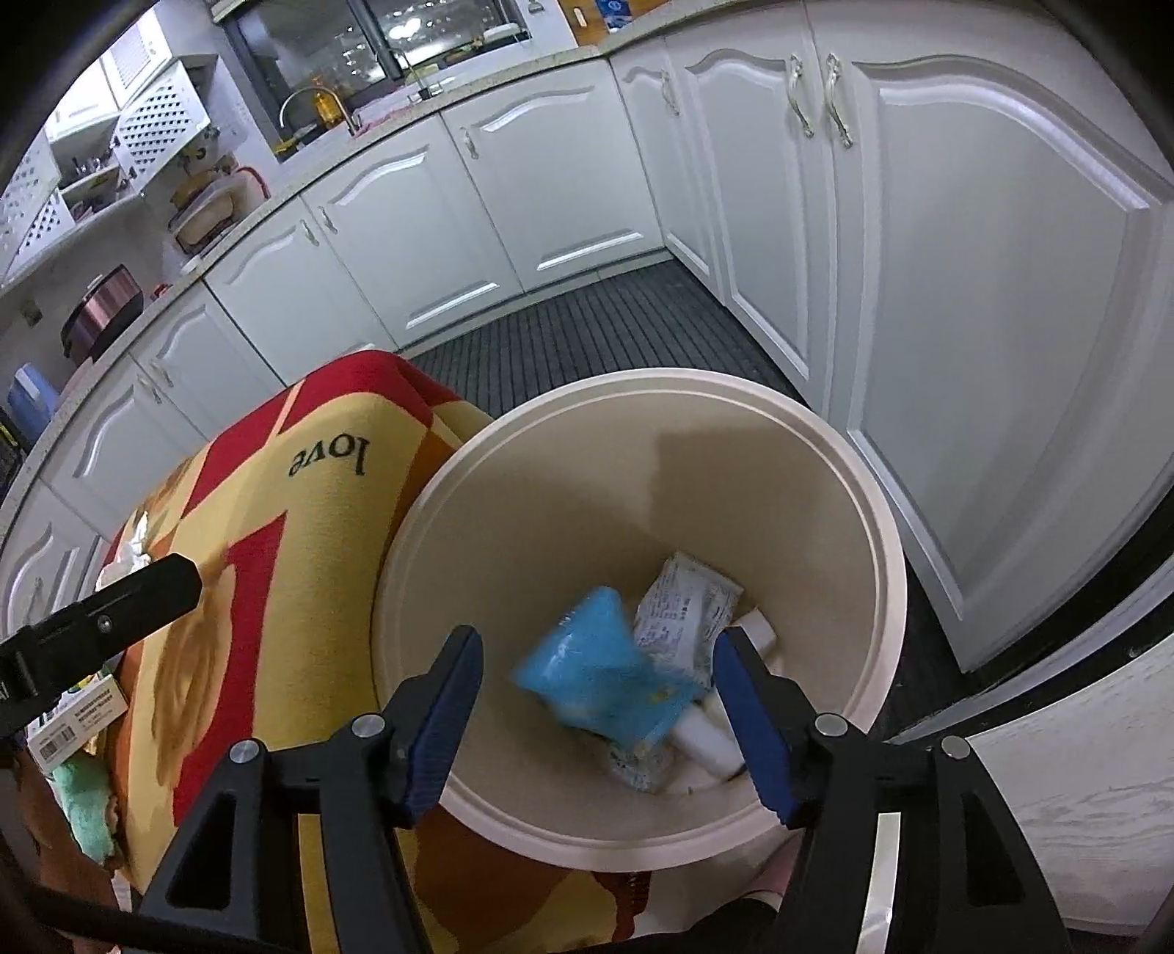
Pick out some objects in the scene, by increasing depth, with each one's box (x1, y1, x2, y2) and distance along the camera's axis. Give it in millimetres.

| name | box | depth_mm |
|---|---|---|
| red and yellow blanket | [112, 351, 647, 954] | 191 |
| beige plastic bin | [373, 369, 906, 871] | 323 |
| white plastic packet | [633, 552, 743, 688] | 368 |
| white cabinet | [443, 62, 663, 291] | 941 |
| white cabinet | [305, 116, 522, 346] | 991 |
| white cabinet | [205, 197, 395, 385] | 1028 |

